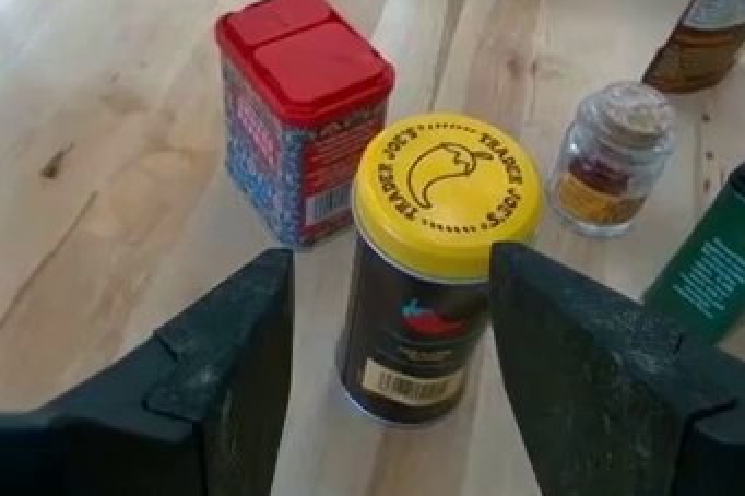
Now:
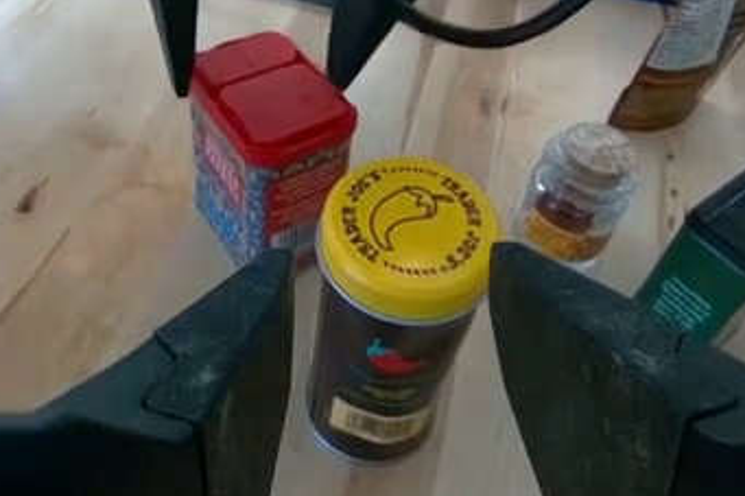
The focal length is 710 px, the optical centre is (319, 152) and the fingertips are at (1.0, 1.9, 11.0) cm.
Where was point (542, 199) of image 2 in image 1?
[576, 161]
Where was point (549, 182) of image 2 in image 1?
[583, 143]
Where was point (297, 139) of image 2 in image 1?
[334, 98]
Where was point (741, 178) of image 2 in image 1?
out of view
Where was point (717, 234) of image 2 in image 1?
out of view
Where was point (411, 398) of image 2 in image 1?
[447, 359]
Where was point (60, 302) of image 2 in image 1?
[89, 265]
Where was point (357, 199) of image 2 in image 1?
[393, 156]
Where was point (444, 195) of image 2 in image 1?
[483, 152]
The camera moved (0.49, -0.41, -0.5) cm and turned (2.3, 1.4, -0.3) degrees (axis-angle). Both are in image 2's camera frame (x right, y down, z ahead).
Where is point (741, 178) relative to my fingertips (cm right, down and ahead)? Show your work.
In image 1: out of view, so can't triangulate
Depth ≈ 24.8 cm
Right of the camera ≈ 14.9 cm
Down from the camera ≈ 0.9 cm
From the fingertips = (right, down, depth) − fingertips = (14.9, 0.9, 24.8) − (1.0, 1.9, 11.0) = (13.9, -1.0, 13.8) cm
Between the fingers? no
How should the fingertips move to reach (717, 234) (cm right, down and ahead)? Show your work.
In image 1: out of view, so can't triangulate
Depth ≈ 23.1 cm
Right of the camera ≈ 13.1 cm
Down from the camera ≈ 2.7 cm
From the fingertips = (right, down, depth) − fingertips = (13.1, 2.7, 23.1) − (1.0, 1.9, 11.0) = (12.1, 0.8, 12.1) cm
Between the fingers? no
